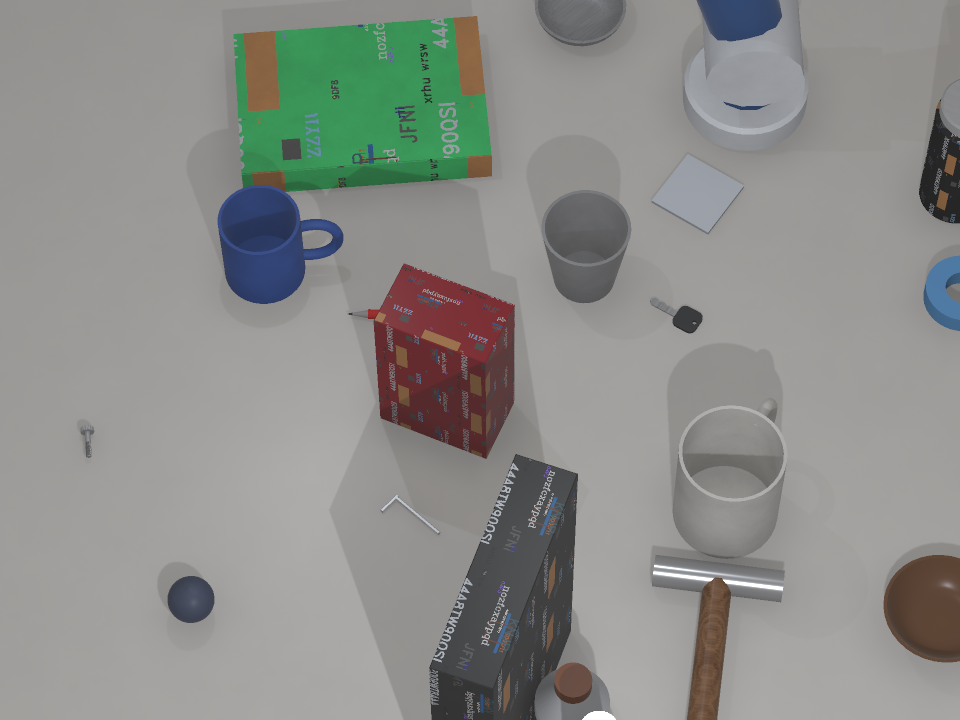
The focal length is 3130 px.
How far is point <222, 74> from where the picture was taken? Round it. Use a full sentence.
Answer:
Point <222, 74> appears at a camera distance of 293 centimeters.
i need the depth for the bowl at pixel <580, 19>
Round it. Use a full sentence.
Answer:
The camera is separated from the bowl at pixel <580, 19> by 295 centimeters.
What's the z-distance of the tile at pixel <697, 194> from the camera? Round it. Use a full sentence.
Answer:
The tile at pixel <697, 194> has a depth from the camera of 286 centimeters.
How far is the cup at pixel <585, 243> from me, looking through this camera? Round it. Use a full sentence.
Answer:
The distance from the camera to the cup at pixel <585, 243> is 282 centimeters.
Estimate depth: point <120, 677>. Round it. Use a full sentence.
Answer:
Measured from the camera, point <120, 677> is 263 centimeters away.
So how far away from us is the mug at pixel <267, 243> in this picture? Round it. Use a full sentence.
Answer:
From the viewpoint of this photo, the mug at pixel <267, 243> is 283 centimeters away.
